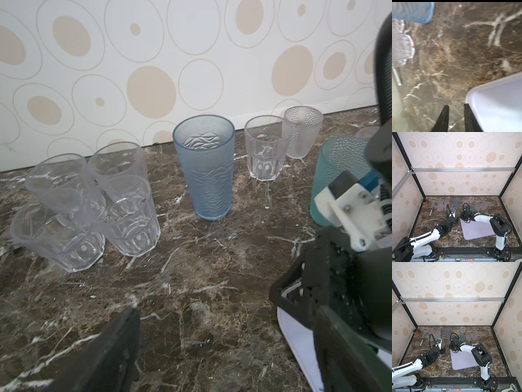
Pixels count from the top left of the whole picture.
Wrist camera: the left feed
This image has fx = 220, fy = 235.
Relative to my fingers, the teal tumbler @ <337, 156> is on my right.
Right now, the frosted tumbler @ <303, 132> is 39.1 cm from the gripper tips.
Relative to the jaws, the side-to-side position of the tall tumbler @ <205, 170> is 2.2 cm to the left.
